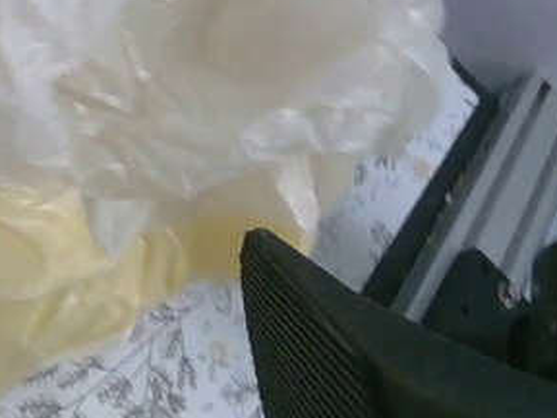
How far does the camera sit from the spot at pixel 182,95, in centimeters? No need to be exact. The depth is 20 cm.
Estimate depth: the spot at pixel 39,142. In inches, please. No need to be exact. 7 in, roughly.
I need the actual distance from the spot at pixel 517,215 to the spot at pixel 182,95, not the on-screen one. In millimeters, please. Around 457 mm, point to point.
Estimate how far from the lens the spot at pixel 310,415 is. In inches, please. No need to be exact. About 4 in from the camera.
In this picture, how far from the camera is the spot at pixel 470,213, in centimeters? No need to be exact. 59 cm or so.
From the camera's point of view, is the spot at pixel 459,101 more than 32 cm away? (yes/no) yes
